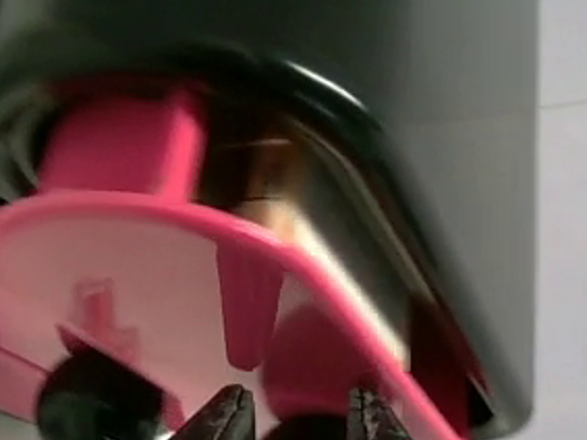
**If you measured straight from the spot at pixel (519, 395) to the spot at pixel (413, 304) with a ruler, what would you get in millimeters? Digits only.**
61

**What distance is the spot at pixel (558, 326) from the camera at in millimeters? Digits only.**
650

**Which is nearer to us in this shot, the spot at pixel (297, 345) or the spot at pixel (519, 395)?**
spot at pixel (297, 345)

**Estimate, in the real 3D scene, the distance from the spot at pixel (169, 38) to the spot at pixel (297, 345). Answer in millimeters. Digits only.**
60

**If I'm looking through this camera, how far away is the spot at pixel (380, 260) in millimeters? Digits only.**
144

**The spot at pixel (198, 243) closer than 65 mm to the lens?**
no

**When you look at this picture and think about how far things are from the camera, which would you say is nearer, the spot at pixel (169, 38) or the spot at pixel (413, 304)?**
spot at pixel (169, 38)

